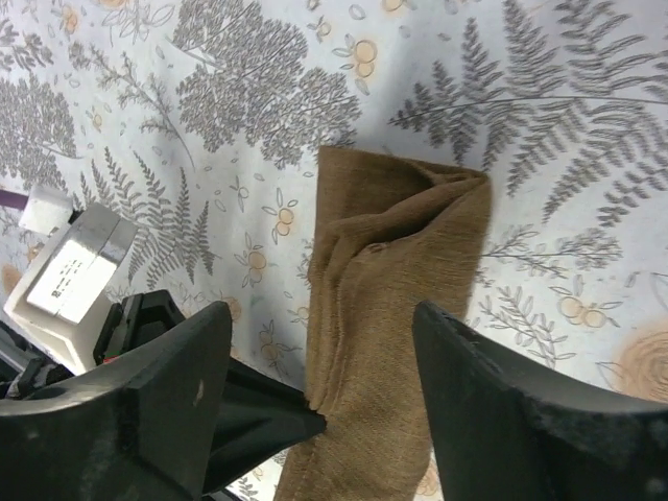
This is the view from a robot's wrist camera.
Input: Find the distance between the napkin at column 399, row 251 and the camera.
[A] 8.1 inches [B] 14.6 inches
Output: [A]
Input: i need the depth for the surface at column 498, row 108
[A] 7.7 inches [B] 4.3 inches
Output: [A]
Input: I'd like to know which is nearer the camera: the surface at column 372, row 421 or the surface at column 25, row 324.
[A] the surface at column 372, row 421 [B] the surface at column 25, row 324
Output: [B]
